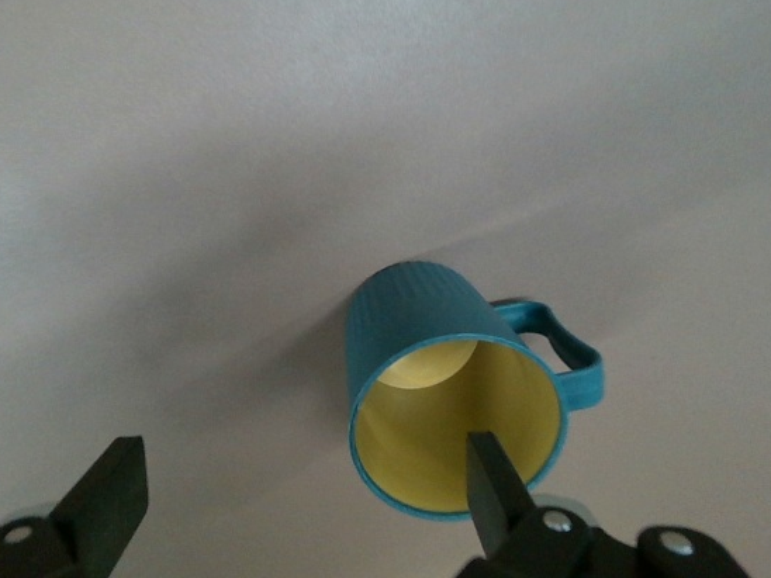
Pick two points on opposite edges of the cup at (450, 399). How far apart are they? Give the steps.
Real size: about 9.4 cm
Edge pixels: (346, 359), (563, 442)
Apparent size = sqrt((563 - 346)^2 + (442 - 359)^2) = 232 px
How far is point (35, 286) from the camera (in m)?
0.280
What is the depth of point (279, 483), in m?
0.320
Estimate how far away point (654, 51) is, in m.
0.265
